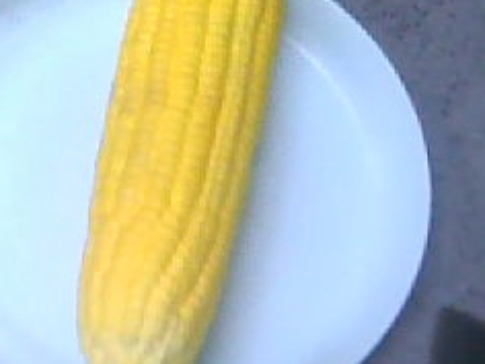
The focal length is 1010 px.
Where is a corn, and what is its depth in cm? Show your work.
Pixel: (196, 68)
Endpoints: (94, 183), (241, 214)
Span in pixels = sqrt((241 - 94)^2 + (214 - 183)^2) = 150 px
Physical span ≈ 4.6 cm
Depth = focal length * physical span / span in pixels = 1010 * 4.6 / 150 = 31.0 cm
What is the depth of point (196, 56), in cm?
31.4
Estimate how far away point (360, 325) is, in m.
0.315
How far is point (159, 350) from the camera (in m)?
0.284
